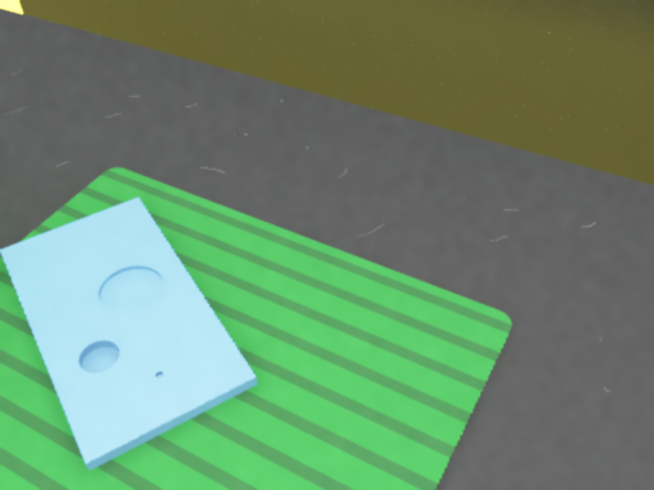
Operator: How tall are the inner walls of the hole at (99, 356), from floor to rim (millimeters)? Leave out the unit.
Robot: 7
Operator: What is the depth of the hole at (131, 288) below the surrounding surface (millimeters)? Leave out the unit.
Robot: 3
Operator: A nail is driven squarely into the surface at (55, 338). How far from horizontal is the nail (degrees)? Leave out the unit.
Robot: 90
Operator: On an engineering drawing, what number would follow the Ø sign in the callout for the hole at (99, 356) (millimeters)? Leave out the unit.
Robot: 25
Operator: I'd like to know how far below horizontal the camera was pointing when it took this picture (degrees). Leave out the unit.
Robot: 45
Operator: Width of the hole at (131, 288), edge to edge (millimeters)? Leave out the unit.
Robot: 44
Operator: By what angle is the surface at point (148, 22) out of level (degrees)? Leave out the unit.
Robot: 90
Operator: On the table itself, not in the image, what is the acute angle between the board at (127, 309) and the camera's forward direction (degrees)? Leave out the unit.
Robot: 30
